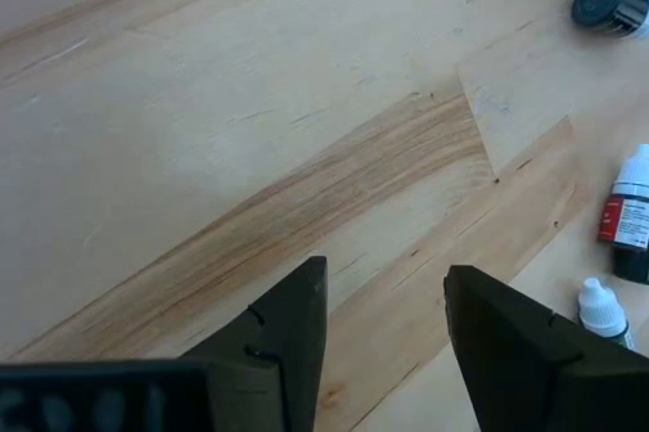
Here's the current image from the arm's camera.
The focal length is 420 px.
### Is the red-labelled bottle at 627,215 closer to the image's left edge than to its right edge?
No

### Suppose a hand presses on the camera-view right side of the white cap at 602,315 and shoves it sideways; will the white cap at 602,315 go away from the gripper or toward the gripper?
Toward the gripper

